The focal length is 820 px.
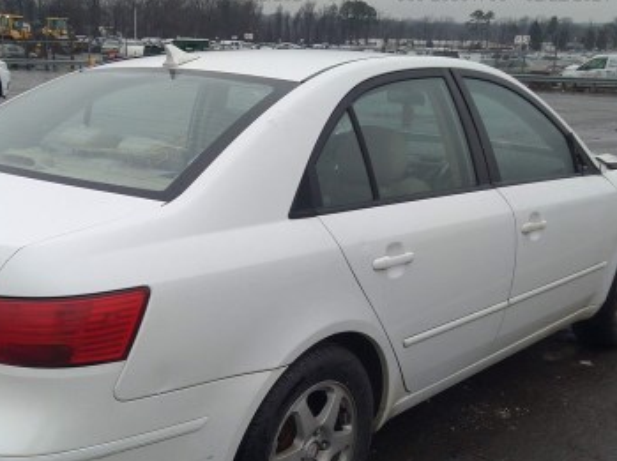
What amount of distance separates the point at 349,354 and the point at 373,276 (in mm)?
281

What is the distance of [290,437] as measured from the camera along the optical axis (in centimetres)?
273

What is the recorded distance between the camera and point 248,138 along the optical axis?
2.65 m

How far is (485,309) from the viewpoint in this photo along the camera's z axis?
139 inches

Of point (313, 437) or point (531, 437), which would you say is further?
point (531, 437)

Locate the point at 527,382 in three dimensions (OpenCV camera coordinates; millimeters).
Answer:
(1168, 818, 4465)

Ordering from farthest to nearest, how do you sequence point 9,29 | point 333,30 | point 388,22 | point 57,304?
point 9,29 > point 333,30 > point 388,22 > point 57,304

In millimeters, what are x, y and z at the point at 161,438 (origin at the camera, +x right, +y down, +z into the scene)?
(-405, 576, 2211)

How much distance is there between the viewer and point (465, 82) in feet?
12.3

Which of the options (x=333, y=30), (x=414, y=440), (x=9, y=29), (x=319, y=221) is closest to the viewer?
(x=319, y=221)

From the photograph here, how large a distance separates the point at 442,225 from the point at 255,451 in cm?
120

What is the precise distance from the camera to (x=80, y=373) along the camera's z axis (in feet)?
6.64

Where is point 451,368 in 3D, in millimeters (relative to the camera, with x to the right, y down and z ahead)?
(594, 577, 3455)

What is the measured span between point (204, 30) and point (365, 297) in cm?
5479

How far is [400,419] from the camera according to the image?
3.95 metres

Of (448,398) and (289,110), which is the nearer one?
(289,110)

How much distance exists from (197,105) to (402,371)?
1.25 meters

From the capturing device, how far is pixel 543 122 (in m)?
4.23

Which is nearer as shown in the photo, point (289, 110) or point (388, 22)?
point (289, 110)

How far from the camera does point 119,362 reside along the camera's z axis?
81.6 inches

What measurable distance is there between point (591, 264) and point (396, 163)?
164 cm

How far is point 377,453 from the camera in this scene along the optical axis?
11.8ft

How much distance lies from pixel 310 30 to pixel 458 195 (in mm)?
22367
